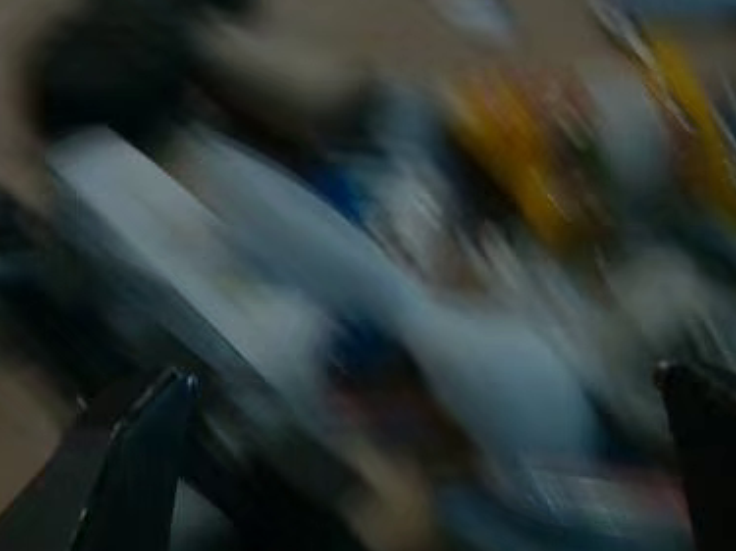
Give me the range from the camera to the spot at (130, 95).
14.1 inches
Which object, the spot at (163, 430) or the spot at (593, 332), has more distance to the camera?
The spot at (593, 332)
Work out how far the spot at (560, 428) is from the camera's viewpoint.
9.5 inches
